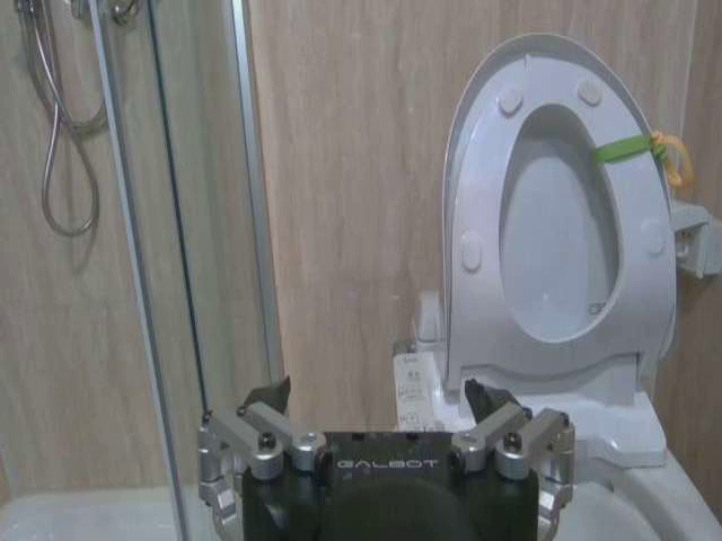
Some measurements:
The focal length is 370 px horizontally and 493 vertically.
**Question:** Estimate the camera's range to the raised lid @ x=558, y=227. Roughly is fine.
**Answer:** 672mm

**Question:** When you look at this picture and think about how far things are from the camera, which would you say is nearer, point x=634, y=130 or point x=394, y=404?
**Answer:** point x=634, y=130

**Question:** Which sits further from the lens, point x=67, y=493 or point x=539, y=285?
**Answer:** point x=67, y=493

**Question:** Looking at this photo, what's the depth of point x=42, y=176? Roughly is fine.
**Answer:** 964mm

